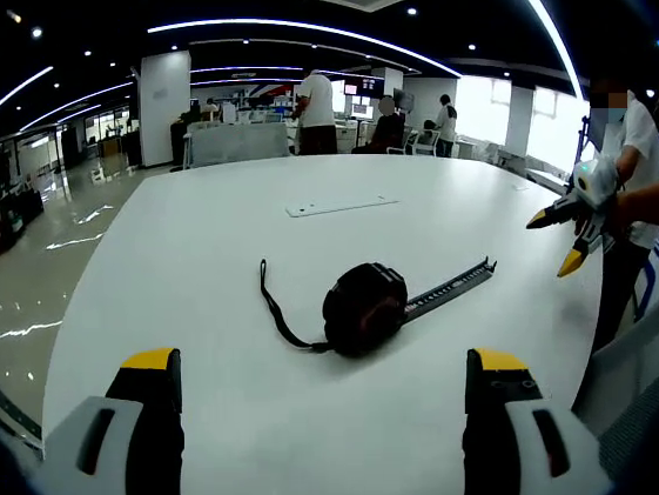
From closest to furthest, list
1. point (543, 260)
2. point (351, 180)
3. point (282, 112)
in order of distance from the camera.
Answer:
1. point (543, 260)
2. point (351, 180)
3. point (282, 112)

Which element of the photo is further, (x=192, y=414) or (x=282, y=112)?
(x=282, y=112)

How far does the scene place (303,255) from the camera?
0.390m

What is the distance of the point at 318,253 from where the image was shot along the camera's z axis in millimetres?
397

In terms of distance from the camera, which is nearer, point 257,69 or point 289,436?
point 289,436

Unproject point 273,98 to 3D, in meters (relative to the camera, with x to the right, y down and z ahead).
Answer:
(-1.434, -3.725, 5.250)

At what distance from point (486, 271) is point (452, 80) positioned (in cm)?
697.8

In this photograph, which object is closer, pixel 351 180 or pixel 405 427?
pixel 405 427

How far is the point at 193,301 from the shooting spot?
27.9cm

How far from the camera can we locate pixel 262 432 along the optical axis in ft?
0.515

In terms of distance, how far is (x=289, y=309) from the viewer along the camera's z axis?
0.287 metres

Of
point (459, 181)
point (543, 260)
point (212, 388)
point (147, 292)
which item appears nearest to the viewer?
point (212, 388)

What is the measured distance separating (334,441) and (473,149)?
630.1 cm

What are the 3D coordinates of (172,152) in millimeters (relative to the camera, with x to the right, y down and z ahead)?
(-3613, -2138, 4487)

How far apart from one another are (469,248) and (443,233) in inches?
2.84

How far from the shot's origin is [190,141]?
0.884 m

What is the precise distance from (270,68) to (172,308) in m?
7.112

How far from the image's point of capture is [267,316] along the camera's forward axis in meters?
0.274

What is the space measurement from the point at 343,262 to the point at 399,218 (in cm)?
23.0

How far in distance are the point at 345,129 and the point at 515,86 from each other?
4.329m

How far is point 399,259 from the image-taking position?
0.395 m

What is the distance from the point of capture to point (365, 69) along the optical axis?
19.144 ft

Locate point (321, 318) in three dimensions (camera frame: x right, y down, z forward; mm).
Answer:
(-10, 82, 279)
